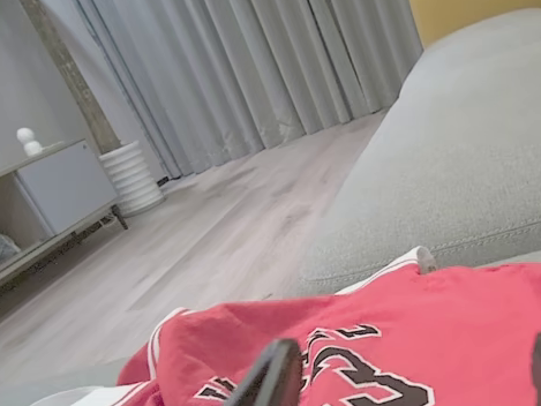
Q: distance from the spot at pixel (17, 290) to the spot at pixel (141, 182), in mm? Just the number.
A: 891
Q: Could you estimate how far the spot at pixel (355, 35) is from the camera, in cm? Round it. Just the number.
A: 362
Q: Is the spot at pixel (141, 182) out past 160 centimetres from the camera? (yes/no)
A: Yes
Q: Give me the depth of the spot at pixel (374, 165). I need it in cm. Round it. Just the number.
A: 85
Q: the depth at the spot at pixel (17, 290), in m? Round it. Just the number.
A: 2.94
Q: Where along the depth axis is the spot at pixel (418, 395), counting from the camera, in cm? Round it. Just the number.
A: 24
